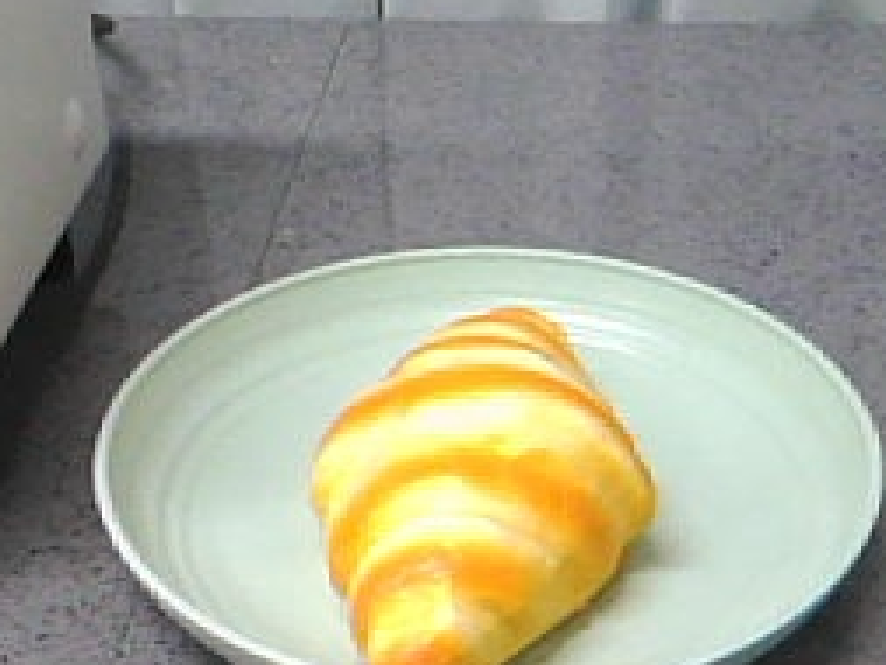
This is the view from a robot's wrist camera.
Please work out how wide the bread is. Answer in millimeters. Reply in plain English.
=> To grasp the bread, the gripper must open about 77 millimetres.
How far does the camera sit from the green plate (millimeters)? Reply in plain English.
=> The camera sees the green plate at a depth of 460 millimetres.
Between the green plate seen at (765, 411) and the bread seen at (481, 495), what's the distance (millimeters)? Reply in plain English.
=> A straight line from the green plate to the bread would be 113 millimetres long.
